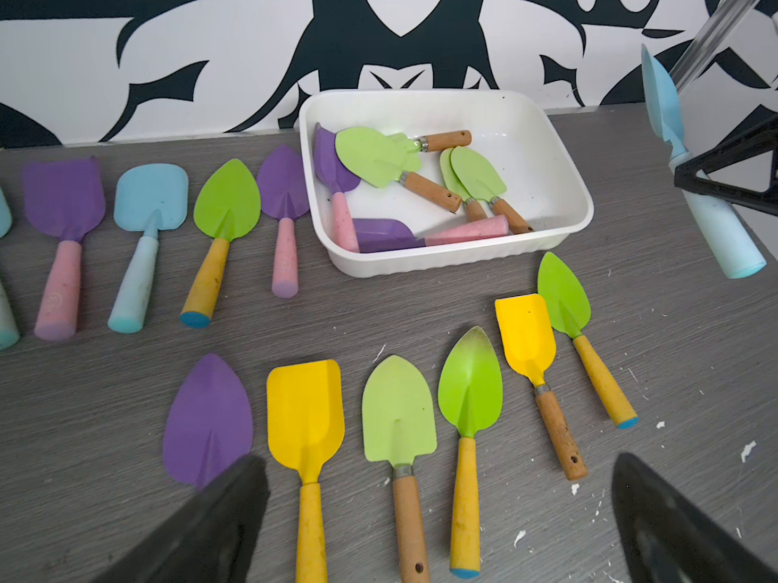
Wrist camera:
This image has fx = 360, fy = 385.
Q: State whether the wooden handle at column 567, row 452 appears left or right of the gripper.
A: Right.
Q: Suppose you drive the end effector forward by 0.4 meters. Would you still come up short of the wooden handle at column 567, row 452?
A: Nope.
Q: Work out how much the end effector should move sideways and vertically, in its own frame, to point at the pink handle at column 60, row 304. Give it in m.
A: Left by 0.34 meters and down by 0.08 meters.
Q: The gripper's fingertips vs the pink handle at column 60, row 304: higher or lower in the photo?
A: Lower.
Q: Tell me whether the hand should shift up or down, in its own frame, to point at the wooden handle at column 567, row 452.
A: Down.
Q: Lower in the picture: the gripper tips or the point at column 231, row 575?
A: The point at column 231, row 575.
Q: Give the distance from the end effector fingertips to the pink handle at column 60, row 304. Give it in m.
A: 0.41 meters.
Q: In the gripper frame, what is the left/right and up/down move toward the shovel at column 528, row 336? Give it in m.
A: Right by 0.12 meters and down by 0.16 meters.
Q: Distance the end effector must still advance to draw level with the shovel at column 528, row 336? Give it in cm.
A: 28 centimeters.
